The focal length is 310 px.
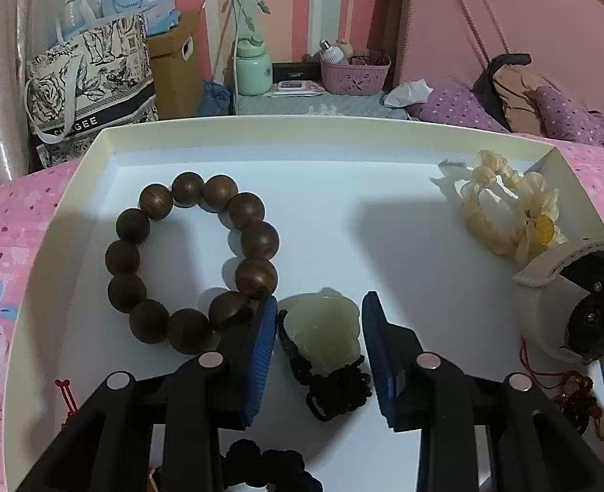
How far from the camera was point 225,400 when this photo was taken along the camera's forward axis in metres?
0.068

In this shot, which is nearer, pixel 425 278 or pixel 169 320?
pixel 169 320

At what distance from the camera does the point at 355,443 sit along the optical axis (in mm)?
108

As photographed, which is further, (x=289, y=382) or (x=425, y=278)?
(x=425, y=278)

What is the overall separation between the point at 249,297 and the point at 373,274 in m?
0.061

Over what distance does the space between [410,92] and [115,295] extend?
2.662ft

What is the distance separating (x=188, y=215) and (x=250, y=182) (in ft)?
0.134

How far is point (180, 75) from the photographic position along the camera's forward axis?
588mm

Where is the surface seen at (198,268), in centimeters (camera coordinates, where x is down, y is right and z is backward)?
(1.1, -5.1, -14.9)

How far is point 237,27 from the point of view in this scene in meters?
0.686

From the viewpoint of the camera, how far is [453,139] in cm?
17.6

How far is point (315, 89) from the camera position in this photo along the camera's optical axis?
80.1 cm

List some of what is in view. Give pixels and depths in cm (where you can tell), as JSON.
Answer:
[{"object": "black knotted cord", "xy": [336, 391]}, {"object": "brown wooden bead bracelet", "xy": [189, 257]}, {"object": "black bead bracelet", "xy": [278, 465]}, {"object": "white tray", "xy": [81, 186], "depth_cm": 14.5}, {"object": "pale green jade pendant", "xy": [324, 333], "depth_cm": 12.2}]

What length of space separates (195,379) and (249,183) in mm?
130

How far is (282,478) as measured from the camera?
8.5 centimetres

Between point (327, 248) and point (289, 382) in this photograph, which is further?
point (327, 248)

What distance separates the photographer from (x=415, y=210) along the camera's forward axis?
17.3 cm

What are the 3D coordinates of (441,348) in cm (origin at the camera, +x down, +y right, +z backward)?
(4.9, 6.4, -13.0)
